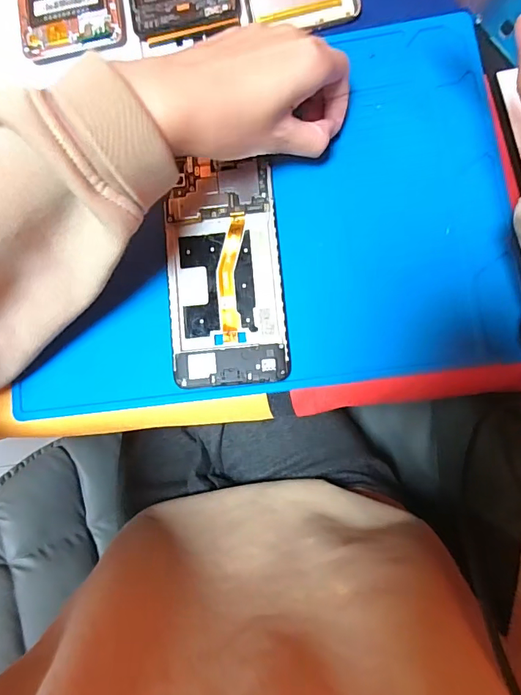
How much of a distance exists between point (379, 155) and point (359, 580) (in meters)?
0.307

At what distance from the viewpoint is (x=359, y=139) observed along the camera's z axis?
28.9 centimetres

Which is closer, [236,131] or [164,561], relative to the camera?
[236,131]

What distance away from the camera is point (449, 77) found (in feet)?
0.959

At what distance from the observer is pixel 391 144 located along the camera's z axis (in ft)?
0.950

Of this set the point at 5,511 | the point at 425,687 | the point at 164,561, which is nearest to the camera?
the point at 425,687

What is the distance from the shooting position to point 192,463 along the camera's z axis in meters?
0.480

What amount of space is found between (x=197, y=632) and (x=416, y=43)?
1.382 feet

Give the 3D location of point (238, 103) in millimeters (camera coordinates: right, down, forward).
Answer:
(-12, -119, 216)

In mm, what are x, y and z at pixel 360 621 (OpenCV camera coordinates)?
(68, 191, 310)

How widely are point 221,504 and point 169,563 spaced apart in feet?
0.267

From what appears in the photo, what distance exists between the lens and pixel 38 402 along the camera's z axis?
0.274 metres

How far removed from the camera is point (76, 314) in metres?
0.237

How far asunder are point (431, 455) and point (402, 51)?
432mm

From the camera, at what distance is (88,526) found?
566 millimetres

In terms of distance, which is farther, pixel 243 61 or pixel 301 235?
pixel 301 235

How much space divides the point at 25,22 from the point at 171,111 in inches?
7.68

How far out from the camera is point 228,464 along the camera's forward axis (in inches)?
19.00

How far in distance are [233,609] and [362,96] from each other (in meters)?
0.372

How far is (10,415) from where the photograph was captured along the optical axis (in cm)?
27.2

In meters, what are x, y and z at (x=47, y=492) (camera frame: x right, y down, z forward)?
(-0.265, 0.180, 0.525)

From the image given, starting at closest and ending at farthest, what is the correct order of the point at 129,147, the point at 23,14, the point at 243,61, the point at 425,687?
the point at 129,147 → the point at 243,61 → the point at 425,687 → the point at 23,14

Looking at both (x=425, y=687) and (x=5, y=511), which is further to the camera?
(x=5, y=511)
